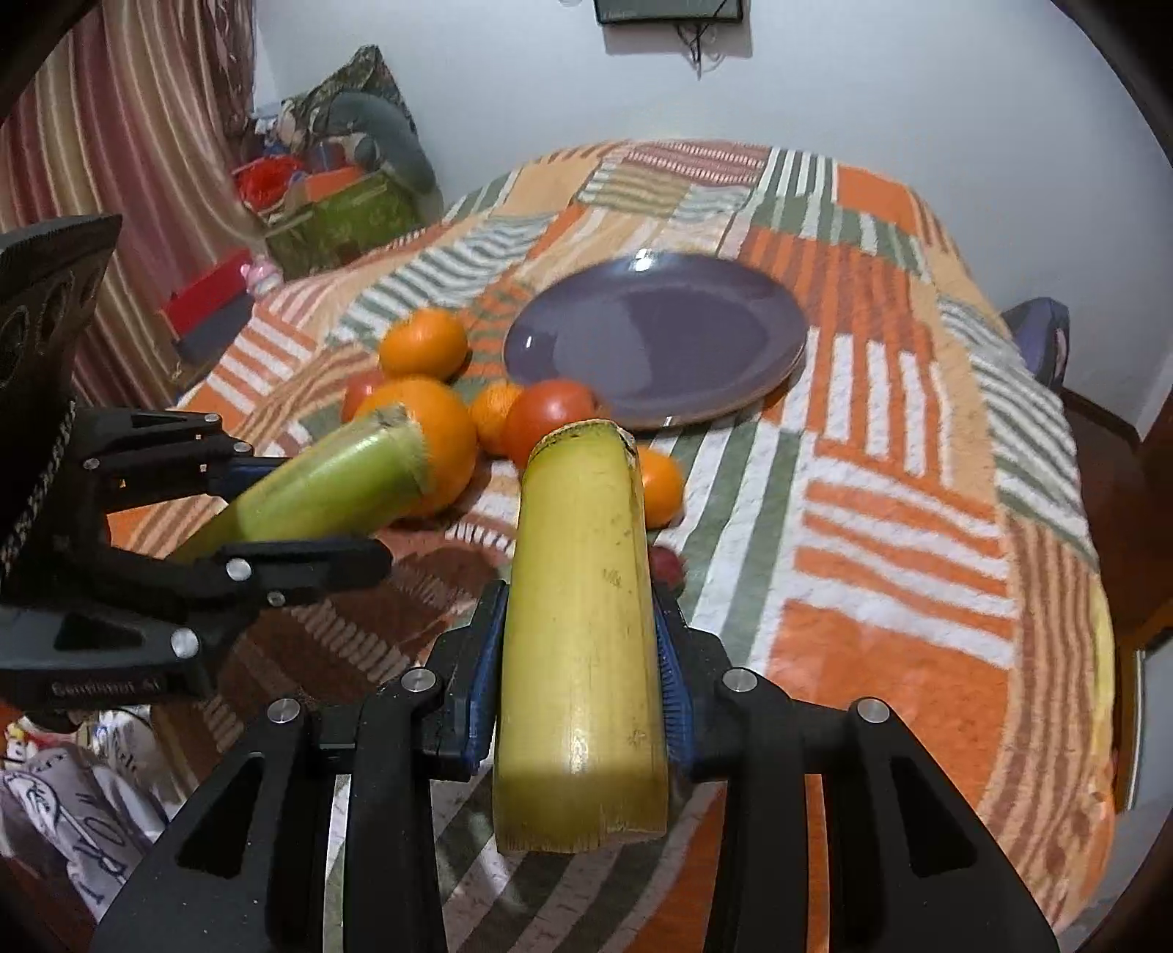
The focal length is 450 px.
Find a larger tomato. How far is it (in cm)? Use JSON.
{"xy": [548, 405], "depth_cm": 18.6}
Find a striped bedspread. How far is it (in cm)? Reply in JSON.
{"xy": [881, 531], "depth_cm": 16.4}
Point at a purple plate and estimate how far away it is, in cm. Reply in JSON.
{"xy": [678, 339], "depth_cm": 26.4}
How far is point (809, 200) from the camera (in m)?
0.395
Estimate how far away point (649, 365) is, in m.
0.253
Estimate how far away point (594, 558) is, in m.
0.098
